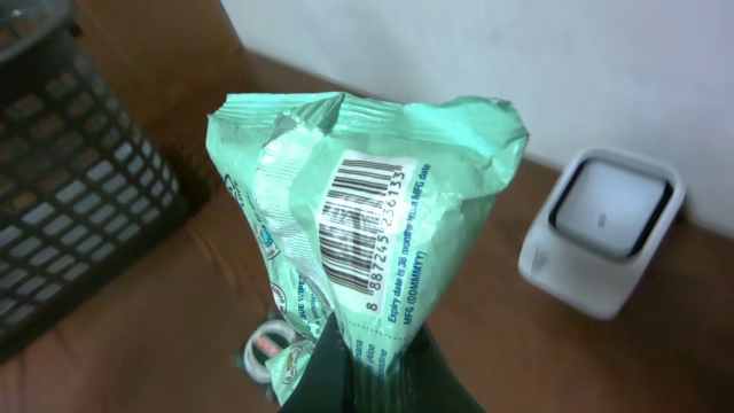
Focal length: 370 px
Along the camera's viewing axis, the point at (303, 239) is 3.3 inches out.
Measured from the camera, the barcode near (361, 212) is 2.7 inches away.
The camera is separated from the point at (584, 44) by 12.9 inches.
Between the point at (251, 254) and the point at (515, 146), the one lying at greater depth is the point at (251, 254).
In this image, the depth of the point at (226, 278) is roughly 18.1 inches.
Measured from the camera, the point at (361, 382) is 2.9 inches away.
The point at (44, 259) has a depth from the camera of 16.3 inches.
